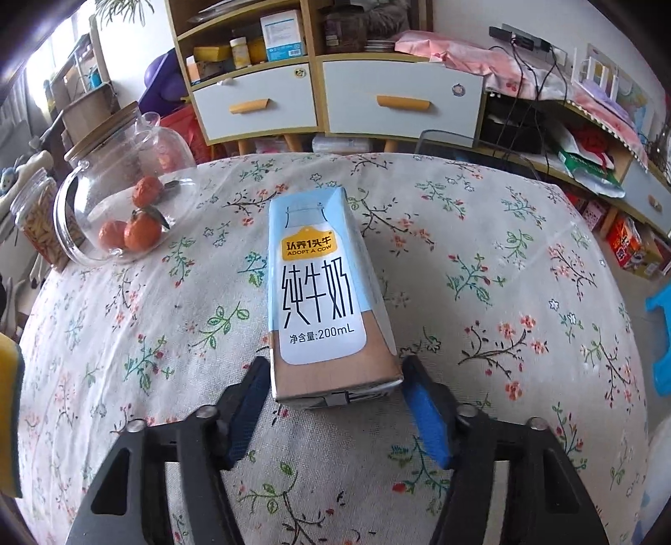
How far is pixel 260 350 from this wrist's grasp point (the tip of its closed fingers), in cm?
4.3

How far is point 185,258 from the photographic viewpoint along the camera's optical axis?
6.78 inches

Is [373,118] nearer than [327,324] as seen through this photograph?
No

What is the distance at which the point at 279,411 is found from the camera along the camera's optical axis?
0.115 metres

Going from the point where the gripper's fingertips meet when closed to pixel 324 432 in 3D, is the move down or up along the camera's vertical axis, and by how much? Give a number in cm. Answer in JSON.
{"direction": "down", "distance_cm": 2.7}

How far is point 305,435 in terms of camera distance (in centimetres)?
10.8

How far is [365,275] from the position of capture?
0.366ft

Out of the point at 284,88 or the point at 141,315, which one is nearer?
the point at 141,315

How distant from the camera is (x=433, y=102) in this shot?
0.432 meters

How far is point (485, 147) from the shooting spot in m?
0.484

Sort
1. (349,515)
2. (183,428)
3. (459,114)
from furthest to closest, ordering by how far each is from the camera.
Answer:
(459,114), (349,515), (183,428)

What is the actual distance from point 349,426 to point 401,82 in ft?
2.041

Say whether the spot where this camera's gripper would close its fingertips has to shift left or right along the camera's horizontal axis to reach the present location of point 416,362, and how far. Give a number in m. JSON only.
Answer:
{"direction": "right", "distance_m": 0.033}

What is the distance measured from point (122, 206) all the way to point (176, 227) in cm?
5.7

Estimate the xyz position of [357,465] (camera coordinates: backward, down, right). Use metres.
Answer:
(-0.098, 0.076, 0.009)

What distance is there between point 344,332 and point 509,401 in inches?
3.75

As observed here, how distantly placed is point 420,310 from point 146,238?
22.0 cm

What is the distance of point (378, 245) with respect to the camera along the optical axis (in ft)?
0.546

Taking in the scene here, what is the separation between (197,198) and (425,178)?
216 mm

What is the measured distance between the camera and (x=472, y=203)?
0.186 metres

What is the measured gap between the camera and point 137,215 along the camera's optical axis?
0.542 feet

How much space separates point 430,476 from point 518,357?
7.9 centimetres

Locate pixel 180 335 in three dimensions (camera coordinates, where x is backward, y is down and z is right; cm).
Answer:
(-13.9, 2.5, -9.7)

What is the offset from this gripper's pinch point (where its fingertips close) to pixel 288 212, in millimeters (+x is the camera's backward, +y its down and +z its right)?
(-11, -83, -28)

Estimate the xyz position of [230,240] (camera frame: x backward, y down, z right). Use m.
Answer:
(-0.180, -0.041, -0.080)

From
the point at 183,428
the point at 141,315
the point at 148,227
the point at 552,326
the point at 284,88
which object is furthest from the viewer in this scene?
the point at 284,88
